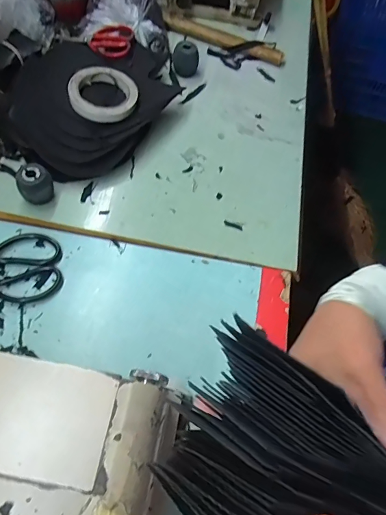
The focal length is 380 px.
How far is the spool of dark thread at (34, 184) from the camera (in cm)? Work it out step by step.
Edge pixels: (34, 163), (34, 205)
Physical span ≈ 6.1 cm
Span in pixels = 205 - 163 = 42 px
Depth = focal length * physical span / span in pixels = 380 * 6.1 / 42 = 55.2 cm
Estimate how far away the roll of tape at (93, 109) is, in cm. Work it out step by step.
Edge pixels: (67, 94), (138, 94)
Physical span ≈ 11.1 cm
Span in pixels = 138 - 67 = 71 px
Depth = focal length * physical span / span in pixels = 380 * 11.1 / 71 = 59.4 cm
